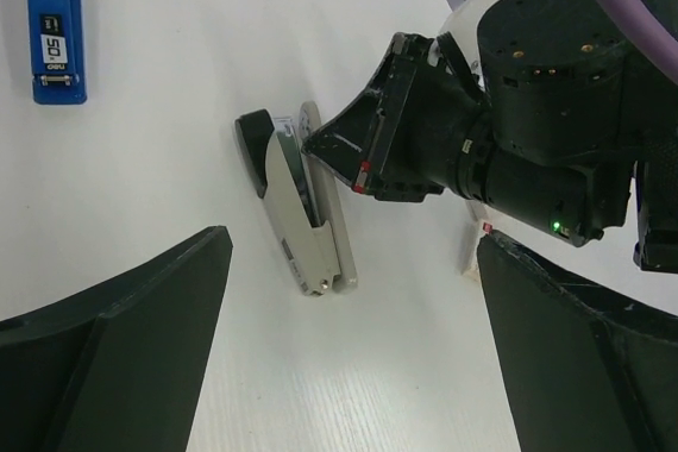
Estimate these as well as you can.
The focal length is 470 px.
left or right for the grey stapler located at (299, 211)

left

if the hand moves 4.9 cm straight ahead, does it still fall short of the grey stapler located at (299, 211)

yes

